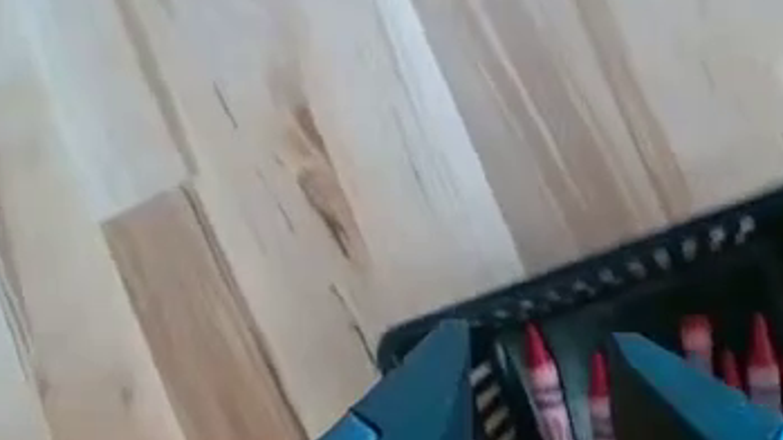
Q: If this photo were rotated 180 degrees, would the black basket seen at 777,257 end up right of centre?
A: no
Q: The black basket seen at 777,257 sits toward which compass direction, west or east, if this photo was taken with the camera level and looking north?
A: east
